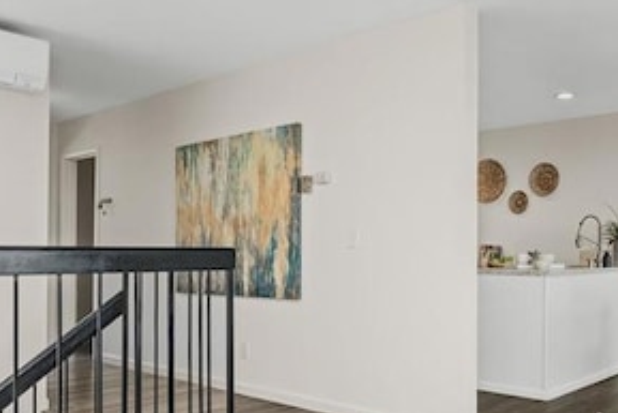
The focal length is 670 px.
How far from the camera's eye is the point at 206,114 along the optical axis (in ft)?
18.7

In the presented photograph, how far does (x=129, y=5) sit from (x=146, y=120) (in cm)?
233

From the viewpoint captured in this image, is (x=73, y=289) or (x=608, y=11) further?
(x=73, y=289)

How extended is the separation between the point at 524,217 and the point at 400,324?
11.4ft

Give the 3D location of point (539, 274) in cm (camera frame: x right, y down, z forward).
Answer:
(165, 48, 455)

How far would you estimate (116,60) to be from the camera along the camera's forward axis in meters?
5.28

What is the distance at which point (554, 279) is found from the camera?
449 cm

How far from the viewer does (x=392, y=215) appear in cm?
403

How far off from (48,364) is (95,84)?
2.98 m

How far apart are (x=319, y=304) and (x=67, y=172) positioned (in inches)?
165

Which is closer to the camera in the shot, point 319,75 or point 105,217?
point 319,75

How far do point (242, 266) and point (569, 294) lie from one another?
2.46 meters

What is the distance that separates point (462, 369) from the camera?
3.56m

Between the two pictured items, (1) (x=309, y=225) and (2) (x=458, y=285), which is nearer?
(2) (x=458, y=285)

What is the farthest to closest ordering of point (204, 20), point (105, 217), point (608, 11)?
point (105, 217)
point (204, 20)
point (608, 11)

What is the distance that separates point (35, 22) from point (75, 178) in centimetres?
349

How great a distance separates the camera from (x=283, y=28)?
14.4ft

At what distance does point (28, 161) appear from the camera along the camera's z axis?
4.84 meters

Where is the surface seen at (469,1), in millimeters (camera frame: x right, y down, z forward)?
(878, -1107, 3632)

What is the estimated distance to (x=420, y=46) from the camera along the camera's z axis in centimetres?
390

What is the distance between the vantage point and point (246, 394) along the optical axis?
501cm

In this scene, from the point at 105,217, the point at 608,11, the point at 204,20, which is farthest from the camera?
the point at 105,217

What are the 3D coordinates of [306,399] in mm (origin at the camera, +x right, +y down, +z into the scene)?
(-1, 1300, 4520)
